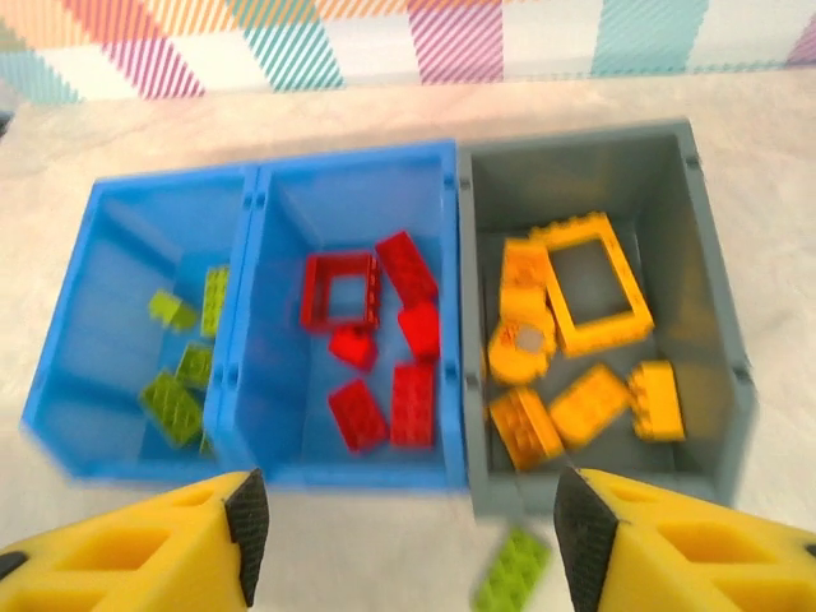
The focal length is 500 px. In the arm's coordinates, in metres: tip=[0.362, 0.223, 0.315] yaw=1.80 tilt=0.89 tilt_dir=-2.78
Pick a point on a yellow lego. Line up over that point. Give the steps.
Yellow lego: at (596, 398)
Going straight down, the gripper lands at: (477, 521)
Offset right in the image ≈ 0.093 m
Offset up in the image ≈ 0.080 m
Image right, in the arm's axes = (cos(yaw), sin(yaw)) = (cos(1.80), sin(1.80)) = (-0.227, 0.974)
Image up, in the arm's axes = (-sin(yaw), cos(yaw)) = (-0.974, -0.227)
Move = offset right * image right + offset up * image up = 0.093 * (-0.227, 0.974) + 0.080 * (-0.974, -0.227) = (-0.099, 0.072) m
Goal = tip + move = (0.362, 0.223) + (-0.099, 0.072) = (0.263, 0.295) m
Length of the move = sqrt((-0.099)^2 + 0.072^2) = 0.122 m
Lined up before moving (within 0.02 m)? 0.122 >= 0.02, so no
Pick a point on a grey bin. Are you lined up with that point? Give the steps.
Grey bin: at (639, 172)
Going straight down, the gripper lands at: (477, 521)
Offset right in the image ≈ 0.136 m
Offset up in the image ≈ 0.228 m
Image right, in the arm's axes = (cos(yaw), sin(yaw)) = (cos(1.80), sin(1.80)) = (-0.227, 0.974)
Image up, in the arm's axes = (-sin(yaw), cos(yaw)) = (-0.974, -0.227)
Move = offset right * image right + offset up * image up = 0.136 * (-0.227, 0.974) + 0.228 * (-0.974, -0.227) = (-0.253, 0.081) m
Goal = tip + move = (0.362, 0.223) + (-0.253, 0.081) = (0.109, 0.304) m
Length of the move = sqrt((-0.253)^2 + 0.081^2) = 0.266 m
Lined up (within 0.02 m)? 0.266 >= 0.02, so no
